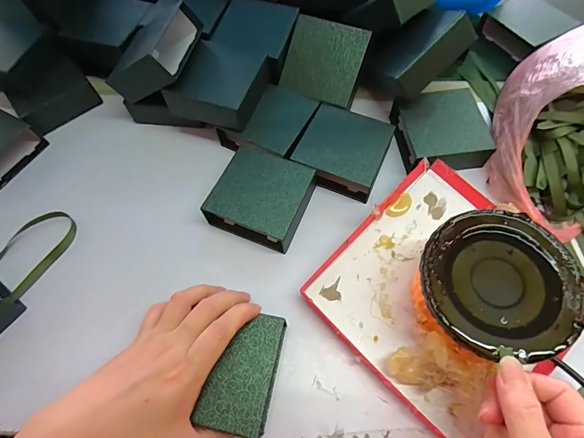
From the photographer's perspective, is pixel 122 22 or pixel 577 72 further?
pixel 122 22

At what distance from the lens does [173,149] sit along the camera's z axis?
57.8cm

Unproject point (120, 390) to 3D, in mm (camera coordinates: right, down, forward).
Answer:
(-118, 119, 241)

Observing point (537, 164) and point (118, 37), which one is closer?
point (537, 164)

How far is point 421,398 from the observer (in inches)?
11.80

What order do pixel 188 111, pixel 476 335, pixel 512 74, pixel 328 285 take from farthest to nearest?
pixel 512 74
pixel 188 111
pixel 328 285
pixel 476 335

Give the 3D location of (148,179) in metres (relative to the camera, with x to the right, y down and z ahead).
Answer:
(-0.227, -0.062, 0.555)

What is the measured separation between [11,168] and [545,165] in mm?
599

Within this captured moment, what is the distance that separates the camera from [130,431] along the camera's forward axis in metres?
0.232

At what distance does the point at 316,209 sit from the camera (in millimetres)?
391

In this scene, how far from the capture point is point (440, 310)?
25.7cm

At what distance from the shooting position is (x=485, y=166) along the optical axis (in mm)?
398

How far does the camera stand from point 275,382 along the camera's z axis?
1.024ft

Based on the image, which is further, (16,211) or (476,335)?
(16,211)

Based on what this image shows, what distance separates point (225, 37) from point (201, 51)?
0.043m

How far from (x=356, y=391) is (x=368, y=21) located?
17.19 inches

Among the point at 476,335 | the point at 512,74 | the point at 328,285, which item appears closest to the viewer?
the point at 476,335

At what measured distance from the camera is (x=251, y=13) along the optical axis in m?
0.444

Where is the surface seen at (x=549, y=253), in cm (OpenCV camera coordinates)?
(20.1, 2.7, 27.2)

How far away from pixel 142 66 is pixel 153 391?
12.03 inches

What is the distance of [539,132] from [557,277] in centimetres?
18.2

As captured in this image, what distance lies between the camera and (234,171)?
1.220ft

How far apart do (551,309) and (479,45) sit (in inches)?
16.34
